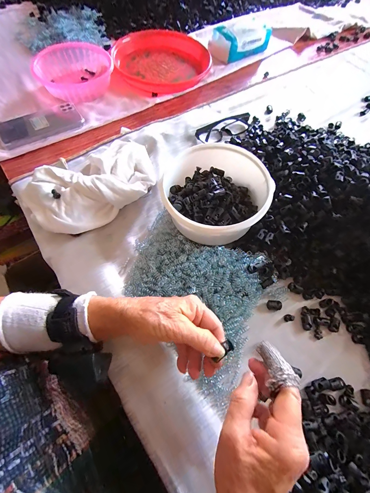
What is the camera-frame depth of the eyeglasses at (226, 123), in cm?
49.5
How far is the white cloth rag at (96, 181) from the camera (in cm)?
39.5
